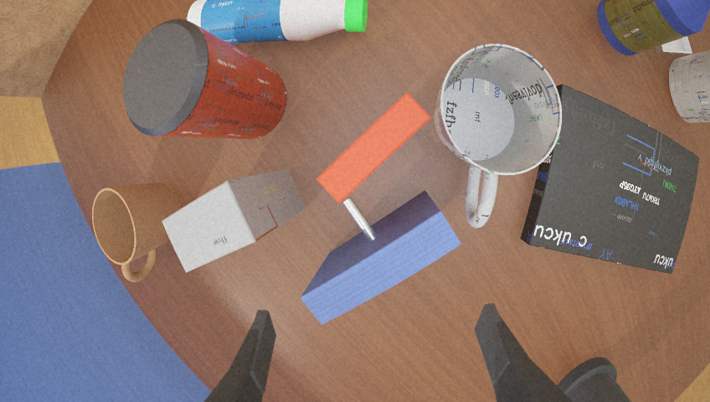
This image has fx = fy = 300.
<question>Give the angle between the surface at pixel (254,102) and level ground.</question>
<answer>~90°</answer>
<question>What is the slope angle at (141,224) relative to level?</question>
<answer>~88°</answer>
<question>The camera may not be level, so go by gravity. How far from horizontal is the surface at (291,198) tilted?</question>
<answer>~90°</answer>
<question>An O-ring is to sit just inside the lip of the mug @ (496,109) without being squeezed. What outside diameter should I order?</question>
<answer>~7.7 cm</answer>
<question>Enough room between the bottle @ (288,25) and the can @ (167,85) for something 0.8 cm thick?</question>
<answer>yes</answer>
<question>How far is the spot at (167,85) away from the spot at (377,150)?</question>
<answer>~11.0 cm</answer>
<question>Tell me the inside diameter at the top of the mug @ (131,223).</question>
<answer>~6.7 cm</answer>
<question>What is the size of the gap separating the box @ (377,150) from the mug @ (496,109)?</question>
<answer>~1.3 cm</answer>
